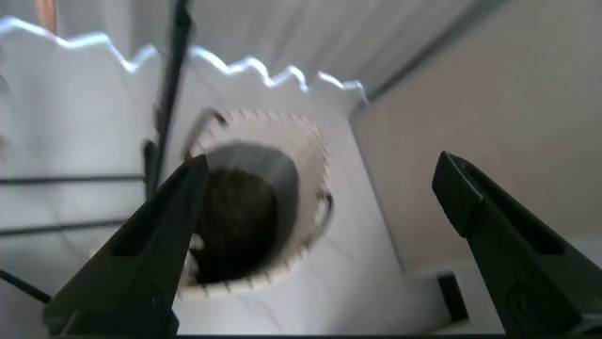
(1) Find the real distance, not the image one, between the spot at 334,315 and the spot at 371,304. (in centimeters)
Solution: 17.7
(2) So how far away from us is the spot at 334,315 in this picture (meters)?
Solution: 1.099
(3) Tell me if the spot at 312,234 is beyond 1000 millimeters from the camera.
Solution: no
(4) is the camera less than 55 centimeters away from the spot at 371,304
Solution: no
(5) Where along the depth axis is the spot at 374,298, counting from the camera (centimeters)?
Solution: 120.4
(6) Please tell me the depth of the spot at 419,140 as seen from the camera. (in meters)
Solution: 1.234
